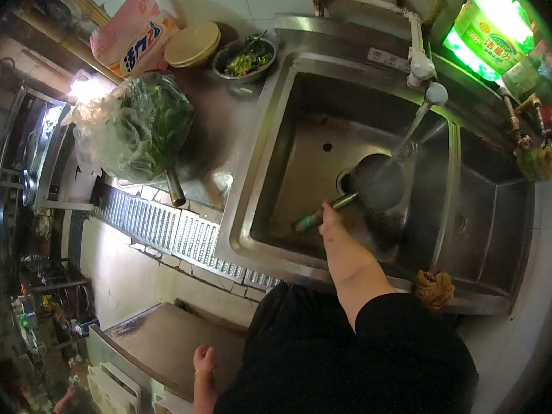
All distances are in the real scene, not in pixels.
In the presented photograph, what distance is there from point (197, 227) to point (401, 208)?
3.932 ft

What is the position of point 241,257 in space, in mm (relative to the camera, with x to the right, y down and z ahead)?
(-84, 124, 510)

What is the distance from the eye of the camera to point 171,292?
1271mm

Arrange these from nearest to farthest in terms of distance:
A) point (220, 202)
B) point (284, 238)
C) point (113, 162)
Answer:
point (113, 162)
point (220, 202)
point (284, 238)

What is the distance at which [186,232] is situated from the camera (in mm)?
1355

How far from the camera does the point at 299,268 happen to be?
1.592ft

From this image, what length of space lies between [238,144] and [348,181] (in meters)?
0.409

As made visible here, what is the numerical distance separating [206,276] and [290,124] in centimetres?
106.5

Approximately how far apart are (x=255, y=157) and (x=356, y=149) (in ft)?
1.445

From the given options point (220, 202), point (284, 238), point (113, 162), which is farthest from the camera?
point (284, 238)

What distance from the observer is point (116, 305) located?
4.335 feet

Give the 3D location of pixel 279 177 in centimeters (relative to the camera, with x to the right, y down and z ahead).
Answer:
(1.3, -10.1, 72.8)

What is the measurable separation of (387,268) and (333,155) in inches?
17.99

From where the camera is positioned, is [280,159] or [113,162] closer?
[113,162]

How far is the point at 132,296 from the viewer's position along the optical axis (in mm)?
1277

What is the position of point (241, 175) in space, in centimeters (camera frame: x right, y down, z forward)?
(-8.6, -7.9, 52.0)

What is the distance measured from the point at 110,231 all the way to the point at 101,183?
17.07 inches

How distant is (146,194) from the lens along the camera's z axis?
1.375 m

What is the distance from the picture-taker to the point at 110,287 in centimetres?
135.7

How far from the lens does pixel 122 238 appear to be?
1.387 metres

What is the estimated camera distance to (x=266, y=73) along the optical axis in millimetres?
534
